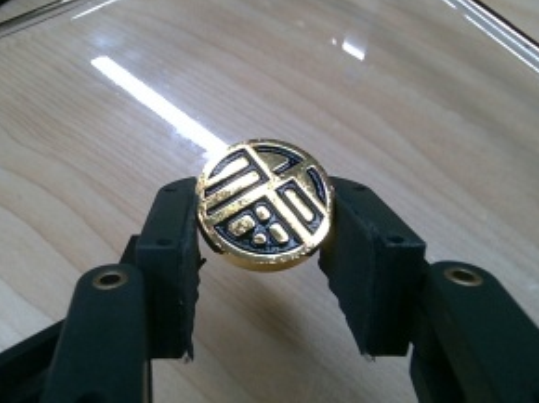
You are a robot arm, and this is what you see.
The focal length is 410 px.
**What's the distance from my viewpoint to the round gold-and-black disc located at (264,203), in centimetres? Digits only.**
9.0

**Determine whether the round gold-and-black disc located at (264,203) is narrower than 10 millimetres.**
No.

